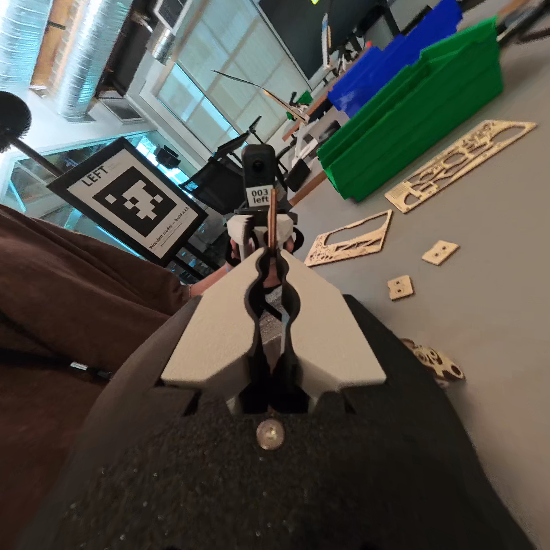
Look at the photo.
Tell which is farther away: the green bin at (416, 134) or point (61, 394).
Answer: the green bin at (416, 134)
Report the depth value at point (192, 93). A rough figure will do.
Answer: 4.4 meters
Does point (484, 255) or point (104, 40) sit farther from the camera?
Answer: point (104, 40)
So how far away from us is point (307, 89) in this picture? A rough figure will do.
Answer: 4.3 meters
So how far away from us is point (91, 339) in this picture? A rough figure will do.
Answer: 0.3 meters
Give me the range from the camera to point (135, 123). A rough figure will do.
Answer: 4.1 meters
